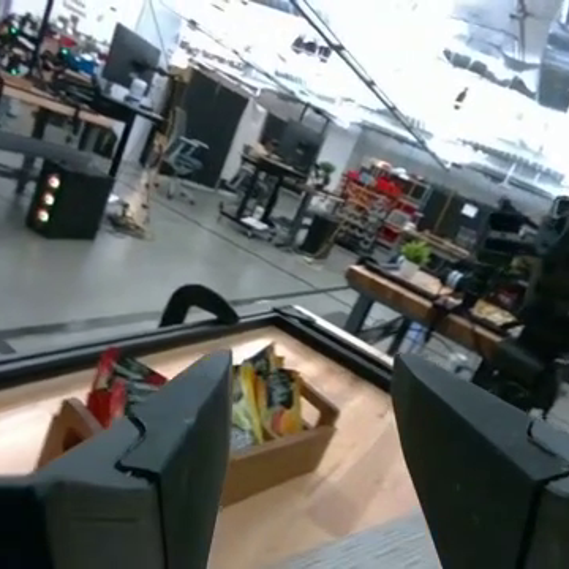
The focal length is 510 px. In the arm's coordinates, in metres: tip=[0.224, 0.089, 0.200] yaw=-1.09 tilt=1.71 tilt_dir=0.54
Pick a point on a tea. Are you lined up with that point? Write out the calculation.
Tea: at (261, 394)
Where the gripper would land if it went straight down: below the picture
Error right in the picture: about 0.030 m
Error up in the picture: about 0.296 m
Picture right, in the arm's axes = (cos(yaw), sin(yaw)) = (cos(-1.09), sin(-1.09)) = (0.462, -0.887)
Picture up, in the arm's axes = (-sin(yaw), cos(yaw)) = (0.887, 0.462)
Move = error right * picture right + error up * picture up = 0.030 * (0.462, -0.887) + 0.296 * (0.887, 0.462) = (0.276, 0.110) m
New position = tip + move = (0.224, 0.089) + (0.276, 0.110) = (0.500, 0.199) m
Distance to move = sqrt(0.276^2 + 0.110^2) = 0.297 m
Lined up (within 0.02 m)? 0.297 >= 0.02, so no
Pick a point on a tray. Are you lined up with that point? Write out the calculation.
Tray: at (277, 459)
Where the gripper would land if it went straight down: below the picture
Error right in the picture: about 0.061 m
Error up in the picture: about 0.274 m
Picture right, in the arm's axes = (cos(yaw), sin(yaw)) = (cos(-1.09), sin(-1.09)) = (0.462, -0.887)
Picture up, in the arm's axes = (-sin(yaw), cos(yaw)) = (0.887, 0.462)
Move = error right * picture right + error up * picture up = 0.061 * (0.462, -0.887) + 0.274 * (0.887, 0.462) = (0.271, 0.072) m
New position = tip + move = (0.224, 0.089) + (0.271, 0.072) = (0.495, 0.161) m
Distance to move = sqrt(0.271^2 + 0.072^2) = 0.280 m
Lined up (within 0.02 m)? 0.280 >= 0.02, so no
